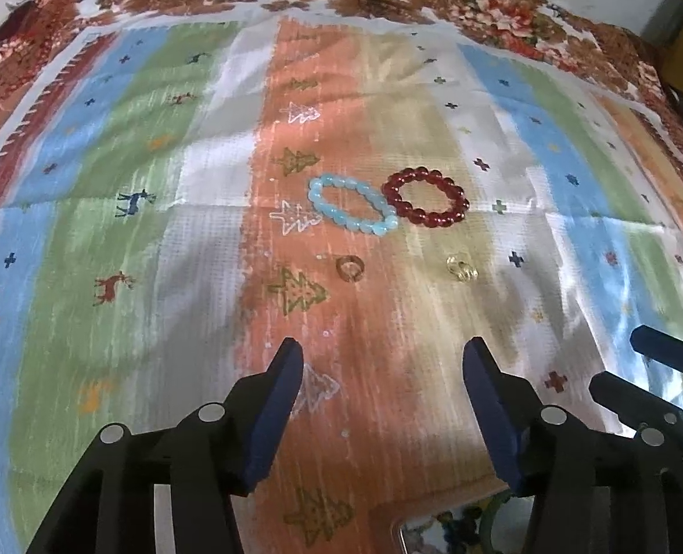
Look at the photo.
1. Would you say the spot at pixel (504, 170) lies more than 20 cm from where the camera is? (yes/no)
yes
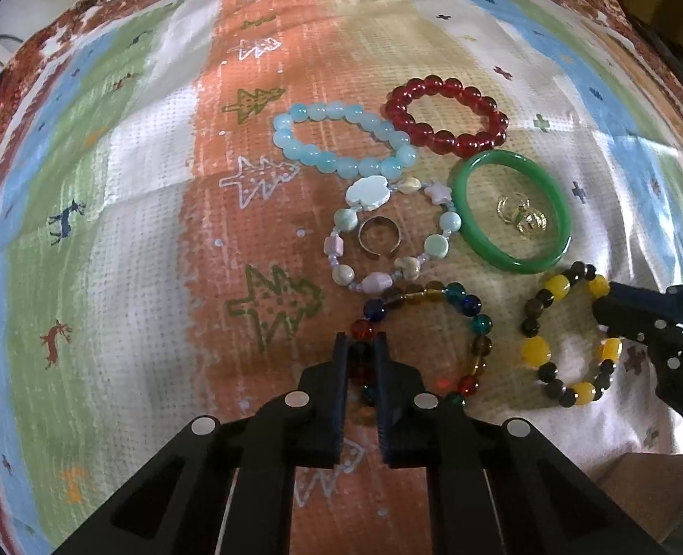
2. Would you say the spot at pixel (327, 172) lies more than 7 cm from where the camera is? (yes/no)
yes
